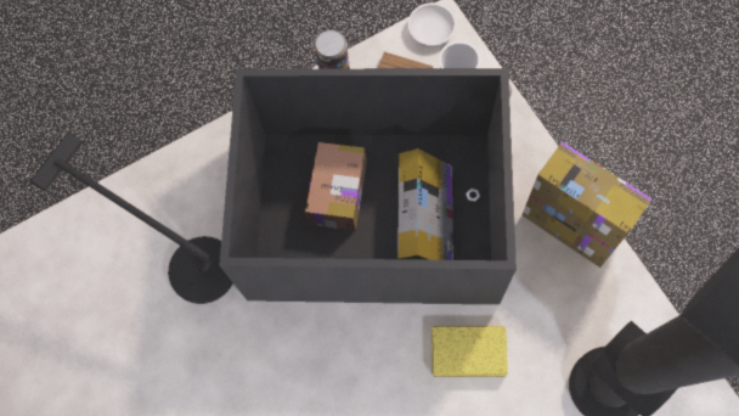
<question>What is the depth value of the box at pixel (x=424, y=207)? Round it.</question>
<answer>1.3 metres</answer>
<question>What is the depth value of the bowl at pixel (x=432, y=24)? Round it.</question>
<answer>1.5 metres</answer>
<question>What is the depth value of the sponge at pixel (x=469, y=352)? Round it.</question>
<answer>1.3 metres</answer>
<question>What is the depth value of the point at (x=552, y=223)? Round it.</question>
<answer>1.4 metres</answer>
<question>What is the depth value of the point at (x=383, y=55)? Round it.</question>
<answer>1.5 metres</answer>
<question>What is the depth value of the point at (x=453, y=24)? Round it.</question>
<answer>1.5 metres</answer>
<question>The point at (x=401, y=12) and the point at (x=478, y=252): which is further from the camera?</question>
<answer>the point at (x=401, y=12)</answer>
<question>how far away is the point at (x=364, y=152) from the camera in this shot
Round it.</question>
<answer>1.4 metres</answer>
